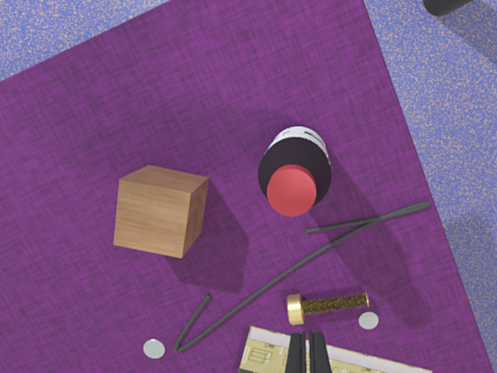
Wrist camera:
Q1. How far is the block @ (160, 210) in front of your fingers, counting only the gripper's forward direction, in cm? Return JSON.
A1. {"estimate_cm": 19.7}

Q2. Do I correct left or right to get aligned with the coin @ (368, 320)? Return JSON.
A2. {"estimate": "right"}

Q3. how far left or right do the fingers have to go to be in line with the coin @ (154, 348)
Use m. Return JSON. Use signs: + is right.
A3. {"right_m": -0.170}

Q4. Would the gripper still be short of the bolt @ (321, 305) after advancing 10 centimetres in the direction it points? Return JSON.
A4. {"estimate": true}

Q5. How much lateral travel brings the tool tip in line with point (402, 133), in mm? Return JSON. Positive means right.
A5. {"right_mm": 98}

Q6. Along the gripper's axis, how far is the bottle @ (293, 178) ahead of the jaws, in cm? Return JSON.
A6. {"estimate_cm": 10.4}

